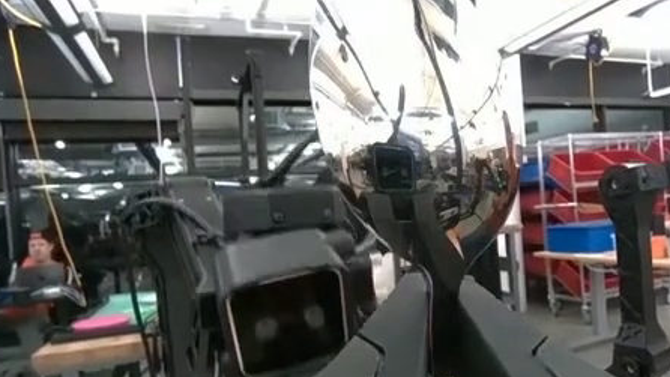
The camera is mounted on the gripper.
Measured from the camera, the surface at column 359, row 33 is 0.1 meters away.
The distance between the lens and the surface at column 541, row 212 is 4.2 meters.
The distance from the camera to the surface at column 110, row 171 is 4.4 meters.
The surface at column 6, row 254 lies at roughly 4.0 meters from the camera.
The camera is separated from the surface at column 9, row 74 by 4.2 meters.
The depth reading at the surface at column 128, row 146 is 4.5 meters.
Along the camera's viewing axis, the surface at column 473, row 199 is 0.1 meters out.
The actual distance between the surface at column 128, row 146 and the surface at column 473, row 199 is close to 4.8 meters.
